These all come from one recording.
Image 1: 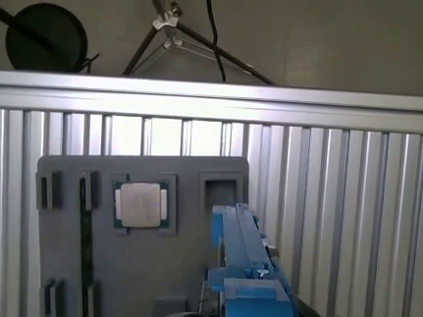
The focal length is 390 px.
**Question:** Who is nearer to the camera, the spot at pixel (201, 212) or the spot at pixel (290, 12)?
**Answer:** The spot at pixel (201, 212)

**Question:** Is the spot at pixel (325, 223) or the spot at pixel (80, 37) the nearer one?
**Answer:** The spot at pixel (325, 223)

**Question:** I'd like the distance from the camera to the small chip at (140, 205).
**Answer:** About 14.5 inches

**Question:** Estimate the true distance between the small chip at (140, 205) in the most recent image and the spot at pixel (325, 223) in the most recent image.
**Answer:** About 7.3 inches

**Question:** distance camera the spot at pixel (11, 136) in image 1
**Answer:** About 15.1 inches

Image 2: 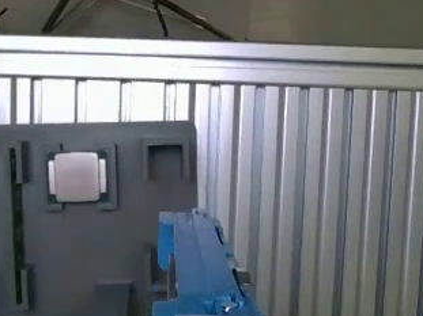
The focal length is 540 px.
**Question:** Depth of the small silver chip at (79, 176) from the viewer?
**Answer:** About 17.7 inches

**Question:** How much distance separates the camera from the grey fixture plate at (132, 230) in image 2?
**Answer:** About 18.4 inches

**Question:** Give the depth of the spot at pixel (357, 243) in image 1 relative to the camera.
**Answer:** About 15.6 inches

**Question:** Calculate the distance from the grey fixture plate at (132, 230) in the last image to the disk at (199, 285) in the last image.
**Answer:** About 12.4 inches

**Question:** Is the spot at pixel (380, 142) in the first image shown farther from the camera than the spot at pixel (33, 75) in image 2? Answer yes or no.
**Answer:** No

